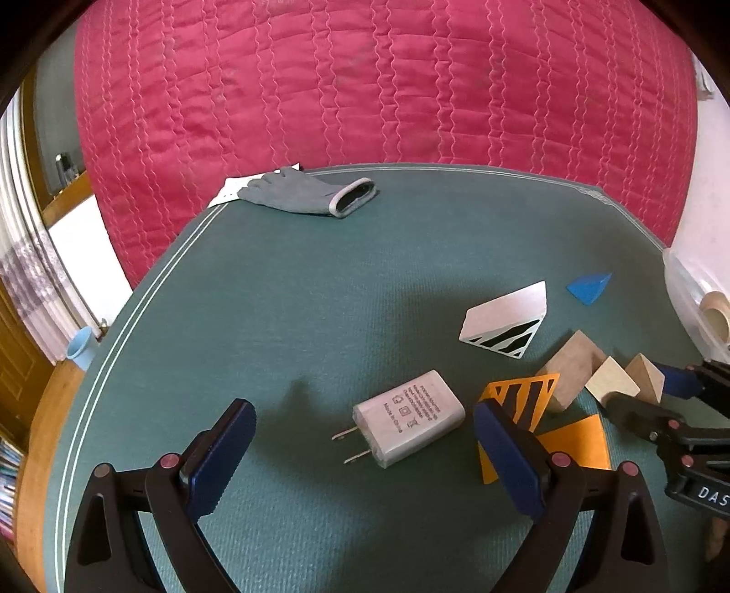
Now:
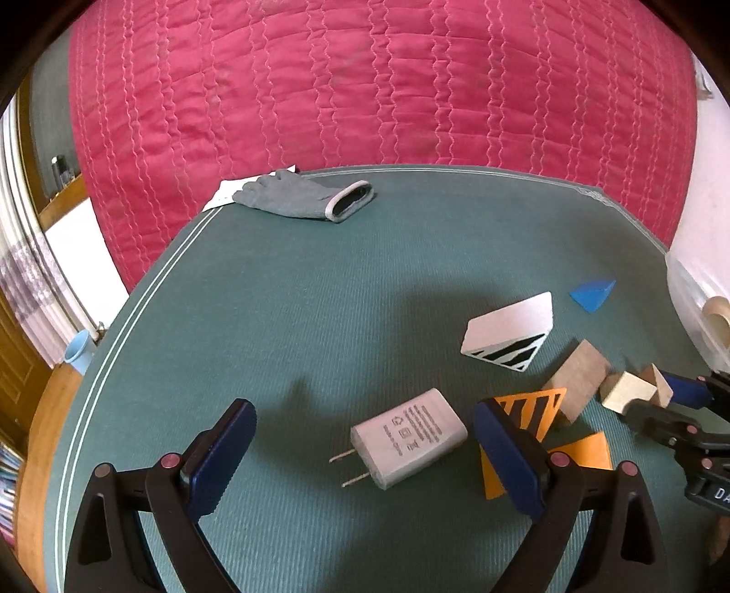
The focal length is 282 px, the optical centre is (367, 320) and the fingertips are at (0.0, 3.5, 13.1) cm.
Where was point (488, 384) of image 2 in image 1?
[485, 369]
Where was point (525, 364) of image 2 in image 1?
[521, 351]
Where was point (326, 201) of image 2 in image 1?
[329, 197]
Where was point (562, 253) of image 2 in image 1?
[561, 249]
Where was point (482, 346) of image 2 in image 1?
[480, 333]
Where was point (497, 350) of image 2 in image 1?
[494, 336]
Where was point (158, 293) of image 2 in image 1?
[163, 287]
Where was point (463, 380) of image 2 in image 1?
[461, 365]
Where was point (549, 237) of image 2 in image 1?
[548, 234]
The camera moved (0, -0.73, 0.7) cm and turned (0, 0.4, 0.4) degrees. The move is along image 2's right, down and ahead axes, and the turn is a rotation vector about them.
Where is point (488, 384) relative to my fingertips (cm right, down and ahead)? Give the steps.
In image 1: (485, 369)
Lens distortion: too large to triangulate
Estimated depth ~ 14.4 cm
Right of the camera ~ 6.8 cm
Down from the camera ~ 3.6 cm
Offset = (right, down, depth) - fingertips = (6.8, 3.6, 14.4) - (0.0, 3.5, 13.1) = (6.8, 0.1, 1.3) cm
If I closed now, would that point be between the fingertips? no
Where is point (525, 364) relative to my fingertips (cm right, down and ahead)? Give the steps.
In image 1: (521, 351)
Lens distortion: too large to triangulate
Estimated depth ~ 14.1 cm
Right of the camera ~ 9.0 cm
Down from the camera ~ 2.5 cm
Offset = (right, down, depth) - fingertips = (9.0, 2.5, 14.1) - (0.0, 3.5, 13.1) = (9.0, -1.0, 1.0) cm
If I closed now, would that point be between the fingertips? no
